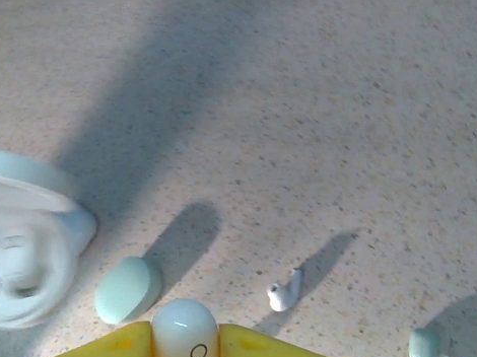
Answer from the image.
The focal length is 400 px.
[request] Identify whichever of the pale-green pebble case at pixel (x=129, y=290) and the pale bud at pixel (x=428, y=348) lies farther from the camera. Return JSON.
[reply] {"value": "pale-green pebble case"}
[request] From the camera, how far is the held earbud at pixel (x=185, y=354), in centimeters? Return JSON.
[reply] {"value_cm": 8.2}
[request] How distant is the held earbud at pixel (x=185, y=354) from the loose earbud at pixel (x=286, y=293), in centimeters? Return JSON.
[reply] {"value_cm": 19.9}
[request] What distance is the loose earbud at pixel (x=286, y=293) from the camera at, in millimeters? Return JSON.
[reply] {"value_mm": 266}
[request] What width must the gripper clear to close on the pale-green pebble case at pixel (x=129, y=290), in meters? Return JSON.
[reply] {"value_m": 0.044}
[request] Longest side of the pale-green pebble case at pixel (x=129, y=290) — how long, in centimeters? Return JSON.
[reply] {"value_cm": 6.2}
